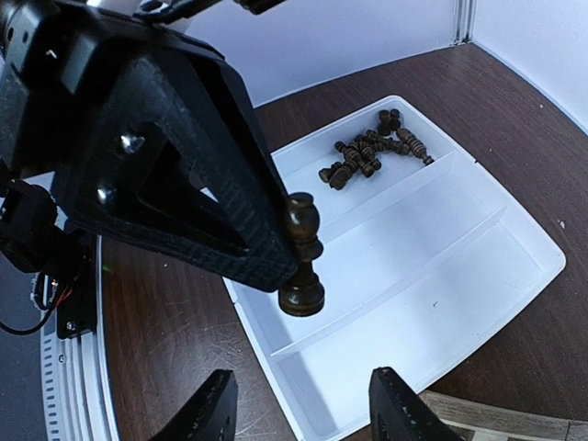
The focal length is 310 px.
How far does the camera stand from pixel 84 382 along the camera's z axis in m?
0.266

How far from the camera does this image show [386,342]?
0.244 meters

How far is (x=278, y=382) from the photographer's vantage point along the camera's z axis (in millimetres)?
214

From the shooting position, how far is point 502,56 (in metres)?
0.444

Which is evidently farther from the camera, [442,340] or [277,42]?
[277,42]

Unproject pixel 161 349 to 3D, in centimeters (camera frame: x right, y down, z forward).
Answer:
(-14.0, 13.4, 27.9)

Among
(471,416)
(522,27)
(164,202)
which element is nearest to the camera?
(164,202)

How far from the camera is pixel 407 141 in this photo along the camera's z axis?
1.110 ft

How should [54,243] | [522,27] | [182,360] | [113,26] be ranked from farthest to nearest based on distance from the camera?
1. [522,27]
2. [54,243]
3. [182,360]
4. [113,26]

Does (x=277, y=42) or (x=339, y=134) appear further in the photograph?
(x=277, y=42)

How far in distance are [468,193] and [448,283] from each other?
10.6 cm

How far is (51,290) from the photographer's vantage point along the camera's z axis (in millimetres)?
345

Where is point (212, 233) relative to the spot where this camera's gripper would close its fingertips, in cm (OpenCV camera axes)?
(-3.0, -4.9, 0.7)

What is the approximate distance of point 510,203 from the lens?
0.823ft

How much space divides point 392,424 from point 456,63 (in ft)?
1.766

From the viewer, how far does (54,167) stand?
80mm

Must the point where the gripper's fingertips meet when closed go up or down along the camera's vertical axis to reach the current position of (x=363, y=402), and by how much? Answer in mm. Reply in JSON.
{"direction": "down", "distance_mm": 96}

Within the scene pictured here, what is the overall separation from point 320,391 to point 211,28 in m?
0.469

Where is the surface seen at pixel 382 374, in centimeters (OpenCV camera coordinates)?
(2.6, 4.8, 8.6)

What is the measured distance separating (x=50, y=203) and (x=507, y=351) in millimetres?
492

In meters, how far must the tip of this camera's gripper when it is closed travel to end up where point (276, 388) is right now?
0.135

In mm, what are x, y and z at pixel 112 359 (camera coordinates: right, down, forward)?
(-207, 157, 280)

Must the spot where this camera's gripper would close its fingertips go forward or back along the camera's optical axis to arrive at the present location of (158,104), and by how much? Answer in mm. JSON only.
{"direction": "back", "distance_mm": 21}

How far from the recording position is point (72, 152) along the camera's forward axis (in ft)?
0.254

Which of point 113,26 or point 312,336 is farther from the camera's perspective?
point 312,336

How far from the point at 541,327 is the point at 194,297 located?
34.5 centimetres

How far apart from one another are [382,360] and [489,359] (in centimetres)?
9.7
